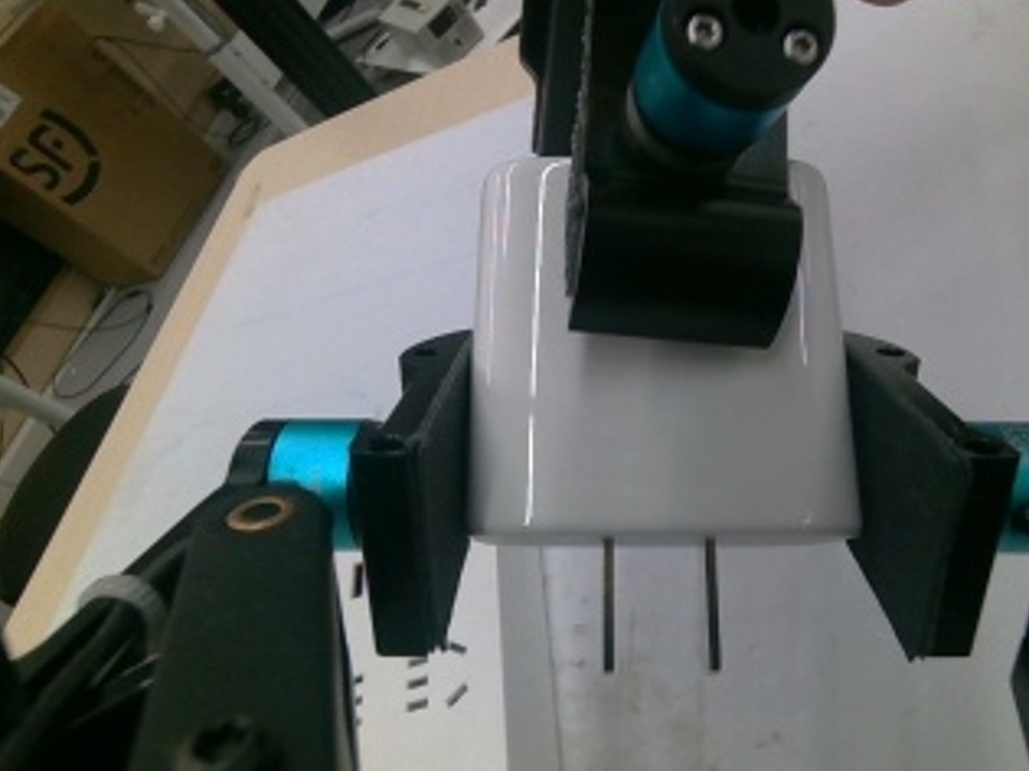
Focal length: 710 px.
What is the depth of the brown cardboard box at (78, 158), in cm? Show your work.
Actual span ≈ 58.7 cm
Endpoints: (17, 224), (143, 91)
Span in the image = √((143 - 17)² + (224 - 91)²) = 183 px
Distance = focal length × actual span / span in the image = 710 × 58.7 / 183 = 227.7 cm
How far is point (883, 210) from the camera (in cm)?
26.1
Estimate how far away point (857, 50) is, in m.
0.314
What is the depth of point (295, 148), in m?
0.612
